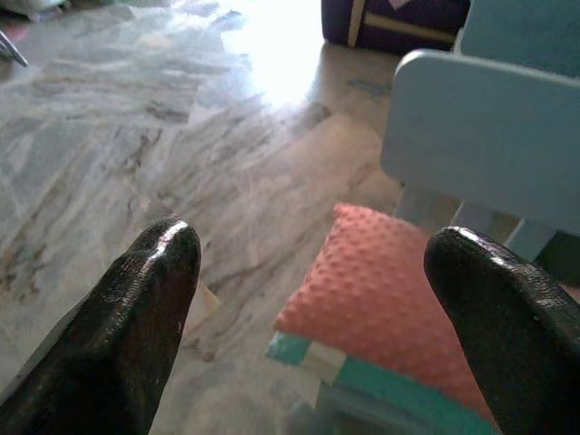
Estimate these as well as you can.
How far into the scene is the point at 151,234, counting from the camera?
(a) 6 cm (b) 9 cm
b
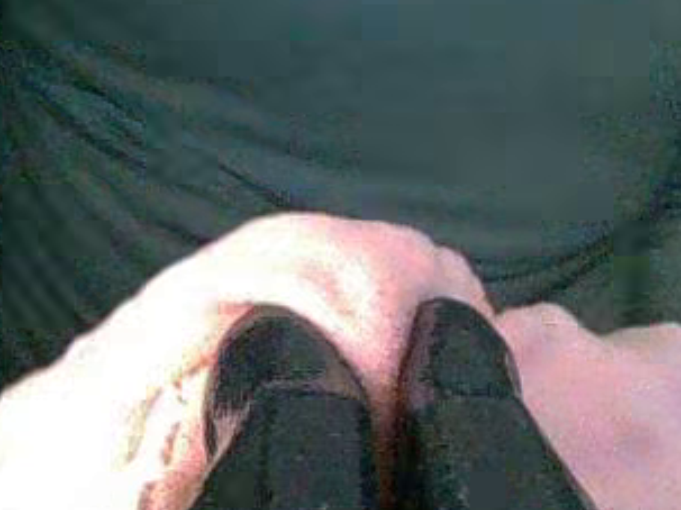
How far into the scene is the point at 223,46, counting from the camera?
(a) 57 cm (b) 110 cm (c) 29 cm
a
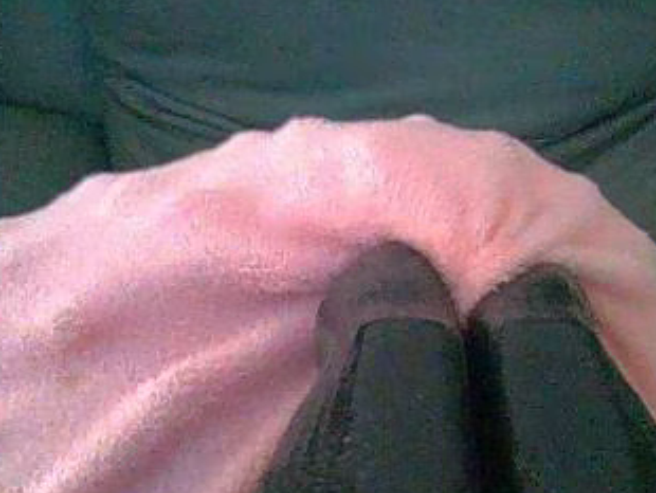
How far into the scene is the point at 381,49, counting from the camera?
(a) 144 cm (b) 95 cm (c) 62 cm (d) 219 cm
c
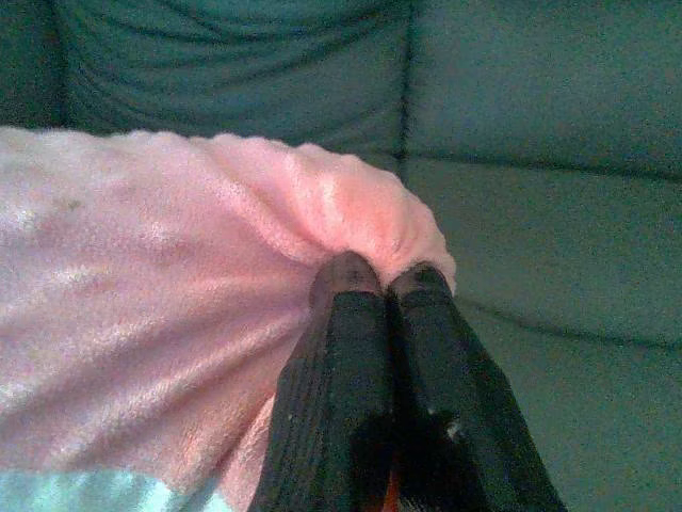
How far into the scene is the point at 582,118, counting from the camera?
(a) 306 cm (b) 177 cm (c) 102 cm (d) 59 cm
d
